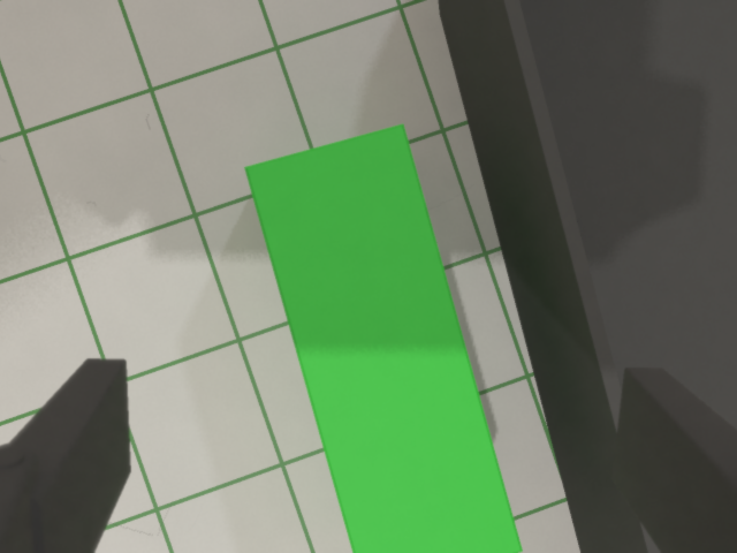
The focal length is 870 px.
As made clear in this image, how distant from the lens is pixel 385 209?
7.82 inches

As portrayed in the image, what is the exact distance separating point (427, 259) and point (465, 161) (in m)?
0.062

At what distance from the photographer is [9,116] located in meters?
0.240

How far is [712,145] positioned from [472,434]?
12.0 cm

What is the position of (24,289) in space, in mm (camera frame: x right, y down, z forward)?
(-97, 4, 240)

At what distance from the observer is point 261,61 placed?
247mm

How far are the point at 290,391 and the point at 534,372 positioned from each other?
0.071m

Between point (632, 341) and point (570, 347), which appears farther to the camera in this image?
point (632, 341)

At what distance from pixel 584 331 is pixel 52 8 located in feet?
0.556

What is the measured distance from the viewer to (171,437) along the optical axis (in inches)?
9.60

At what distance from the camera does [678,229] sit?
25.4 centimetres

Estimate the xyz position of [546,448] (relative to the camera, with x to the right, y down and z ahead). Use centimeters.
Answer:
(5.2, 5.0, 25.4)

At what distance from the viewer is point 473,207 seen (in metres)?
0.252

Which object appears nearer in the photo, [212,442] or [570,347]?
[570,347]

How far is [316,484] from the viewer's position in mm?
248

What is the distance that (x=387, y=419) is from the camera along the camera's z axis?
0.651 ft

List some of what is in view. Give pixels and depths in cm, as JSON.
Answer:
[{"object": "block", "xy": [382, 348], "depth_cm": 19.8}]
